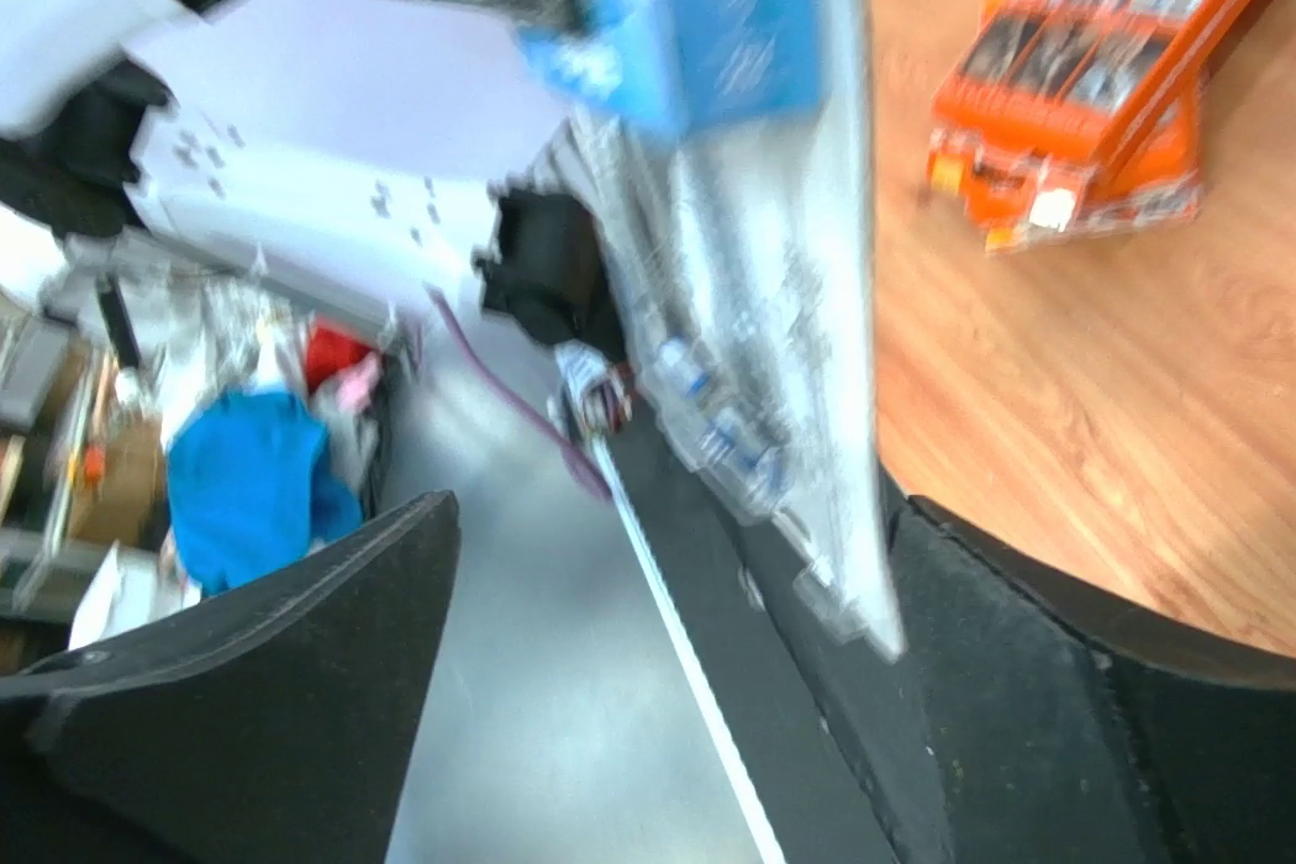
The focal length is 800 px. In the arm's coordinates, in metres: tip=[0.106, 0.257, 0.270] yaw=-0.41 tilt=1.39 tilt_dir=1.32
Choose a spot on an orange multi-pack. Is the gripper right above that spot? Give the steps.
Orange multi-pack: at (1068, 103)
Where the gripper would land: (1100, 659)
Gap right in the image ≈ 0.053 m (measured parallel to the ground, though from here the point appears left of the landing spot)
Gap up in the image ≈ 0.235 m
Image right, in the arm's axes = (cos(yaw), sin(yaw)) = (cos(-0.41), sin(-0.41)) = (0.917, -0.399)
Image up, in the arm's axes = (-sin(yaw), cos(yaw)) = (0.399, 0.917)
Move = gap right * image right + gap up * image up = 0.053 * (0.917, -0.399) + 0.235 * (0.399, 0.917) = (0.142, 0.194) m
Goal = tip + move = (0.106, 0.257) + (0.142, 0.194) = (0.248, 0.451) m
Length of the move = sqrt(0.142^2 + 0.194^2) = 0.240 m
Lined up (within 0.02 m)? 0.240 >= 0.02, so no
